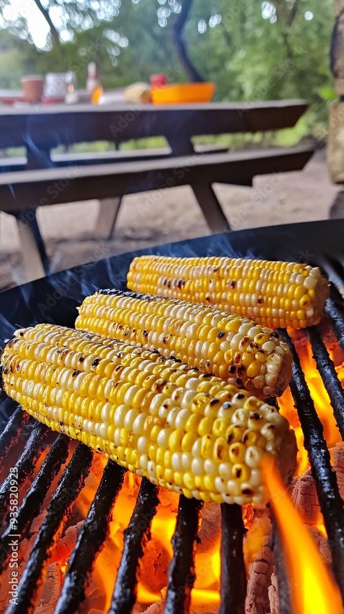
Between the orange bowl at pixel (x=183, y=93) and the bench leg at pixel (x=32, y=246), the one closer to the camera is the bench leg.
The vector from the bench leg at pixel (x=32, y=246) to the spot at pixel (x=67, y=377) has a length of 4 ft.
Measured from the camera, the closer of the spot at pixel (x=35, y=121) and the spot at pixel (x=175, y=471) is the spot at pixel (x=175, y=471).
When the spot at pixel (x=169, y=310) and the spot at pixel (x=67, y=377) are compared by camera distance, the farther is the spot at pixel (x=169, y=310).
